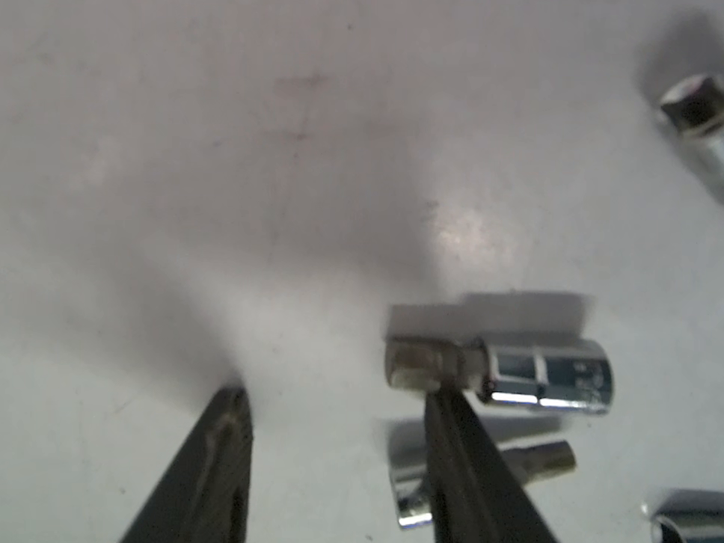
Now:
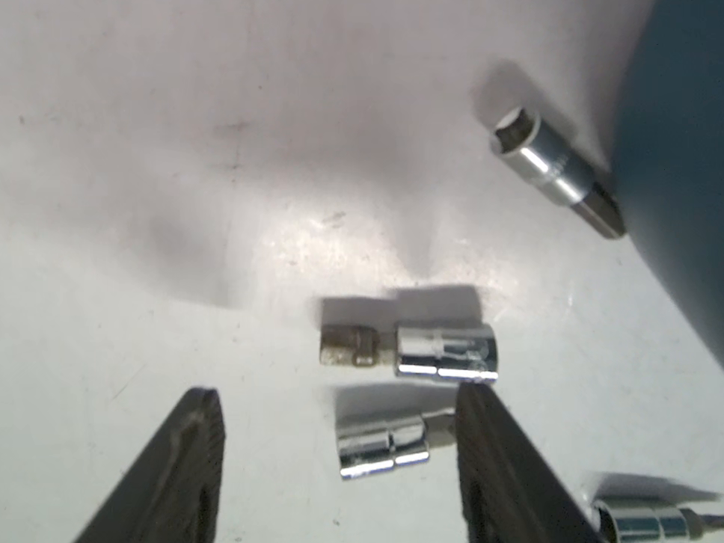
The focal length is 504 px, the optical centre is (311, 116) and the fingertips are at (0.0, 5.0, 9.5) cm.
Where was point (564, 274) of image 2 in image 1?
[691, 283]
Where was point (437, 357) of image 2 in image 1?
[539, 384]
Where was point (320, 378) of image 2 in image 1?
[377, 397]
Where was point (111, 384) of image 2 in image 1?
[112, 397]
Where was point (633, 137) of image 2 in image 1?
out of view
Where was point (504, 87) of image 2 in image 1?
[683, 47]
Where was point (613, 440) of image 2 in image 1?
[693, 457]
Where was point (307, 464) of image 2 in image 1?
[346, 483]
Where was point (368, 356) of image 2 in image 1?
[450, 380]
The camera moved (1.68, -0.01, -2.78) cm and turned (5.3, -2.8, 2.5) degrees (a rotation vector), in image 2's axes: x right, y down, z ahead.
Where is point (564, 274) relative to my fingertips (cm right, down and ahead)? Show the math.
Match in image 1: (691, 283)
Lens distortion: small
With the camera's turn undone = (691, 283) rotated by (-5.3, 2.8, -2.5) degrees = (754, 326)
Parallax in x = 754 - 564 = 190 px
Pixels from centre = 754 - 311 = 443 px
Depth = (focal length · move right - pixels from centre · move ahead) / parallax = (504 · 1.68 - 443 · (-2.78)) / 190 = (846.72 - (-1231.54)) / 190 = 2078.26 / 190 = 10.9 cm
Right of the camera ≈ 5.4 cm
Down from the camera ≈ 3.2 cm
From the fingertips = (right, down, depth) - fingertips = (5.4, 3.2, 10.9) - (0.0, 5.0, 9.5) = (5.4, -1.8, 1.4) cm
Would closing now pinch that exact spot? no
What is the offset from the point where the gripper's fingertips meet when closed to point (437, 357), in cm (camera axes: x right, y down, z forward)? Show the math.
Match in image 1: (539, 384)
Lens distortion: small
With the camera's turn undone = (539, 384) rotated by (-5.3, 2.8, -2.5) degrees = (597, 443)
Parallax in x = 597 - 437 = 160 px
Pixels from centre = 597 - 311 = 286 px
Depth = (focal length · move right - pixels from centre · move ahead) / parallax = (504 · 1.68 - 286 · (-2.78)) / 160 = (846.72 - (-795.08)) / 160 = 1641.8 / 160 = 10.3 cm
Right of the camera ≈ 2.5 cm
Down from the camera ≈ 4.6 cm
From the fingertips = (right, down, depth) - fingertips = (2.5, 4.6, 10.3) - (0.0, 5.0, 9.5) = (2.5, -0.4, 0.8) cm
Would closing now pinch that exact spot? maybe
